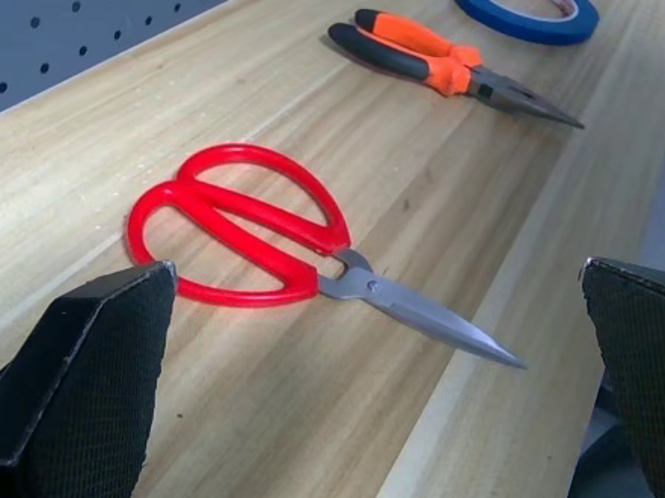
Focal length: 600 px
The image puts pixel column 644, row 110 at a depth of 15.8 inches.
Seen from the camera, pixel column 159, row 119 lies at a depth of 12.1 inches.
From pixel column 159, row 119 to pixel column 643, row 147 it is 11.4 inches.
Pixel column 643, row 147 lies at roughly 14.5 inches from the camera.
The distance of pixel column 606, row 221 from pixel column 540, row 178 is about 1.6 inches.
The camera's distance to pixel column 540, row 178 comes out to 12.7 inches.
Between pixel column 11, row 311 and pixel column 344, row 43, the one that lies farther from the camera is pixel column 344, row 43.
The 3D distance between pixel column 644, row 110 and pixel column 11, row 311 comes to 15.6 inches.
